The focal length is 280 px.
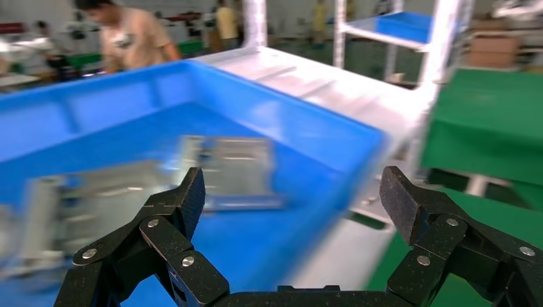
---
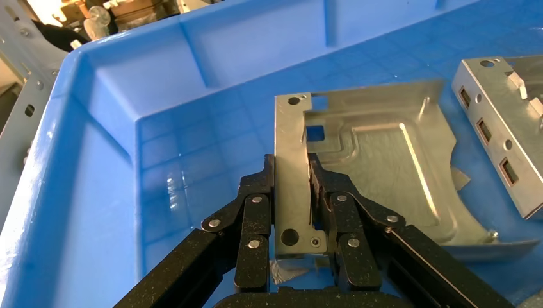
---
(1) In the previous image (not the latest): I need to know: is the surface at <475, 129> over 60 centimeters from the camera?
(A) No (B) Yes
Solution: B
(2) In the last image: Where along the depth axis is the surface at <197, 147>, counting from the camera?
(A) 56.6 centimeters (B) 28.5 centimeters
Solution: B
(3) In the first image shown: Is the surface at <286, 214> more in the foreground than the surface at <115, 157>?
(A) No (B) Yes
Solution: B
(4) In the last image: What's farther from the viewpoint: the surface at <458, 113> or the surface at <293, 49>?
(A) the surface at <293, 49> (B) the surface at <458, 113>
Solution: A
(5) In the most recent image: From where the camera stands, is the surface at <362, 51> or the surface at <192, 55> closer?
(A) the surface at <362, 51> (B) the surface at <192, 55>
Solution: B
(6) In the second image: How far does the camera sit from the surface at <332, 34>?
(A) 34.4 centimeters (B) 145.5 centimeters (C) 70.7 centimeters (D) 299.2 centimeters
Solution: A
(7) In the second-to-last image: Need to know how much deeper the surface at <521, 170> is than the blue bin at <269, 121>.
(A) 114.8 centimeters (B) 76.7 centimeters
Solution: B
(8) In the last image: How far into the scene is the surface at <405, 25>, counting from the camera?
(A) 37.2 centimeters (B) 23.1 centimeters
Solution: A
